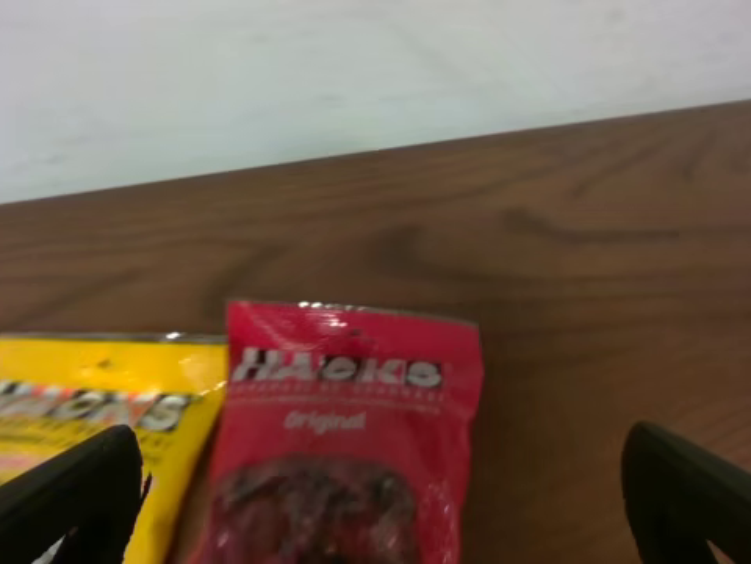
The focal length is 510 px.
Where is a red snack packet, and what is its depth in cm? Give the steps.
Pixel: (341, 456)
Edge pixels: (221, 428), (469, 456)
Apparent size = sqrt((469 - 221)^2 + (456 - 428)^2) = 250 px
Real size ≈ 9.6 cm
Distance from the camera = focal length * real size / apparent size = 510 * 9.6 / 250 = 19.6 cm
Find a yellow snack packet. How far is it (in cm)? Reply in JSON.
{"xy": [57, 386], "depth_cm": 20.4}
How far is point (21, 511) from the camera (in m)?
0.067
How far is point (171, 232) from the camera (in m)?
0.281
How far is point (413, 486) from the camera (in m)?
0.179
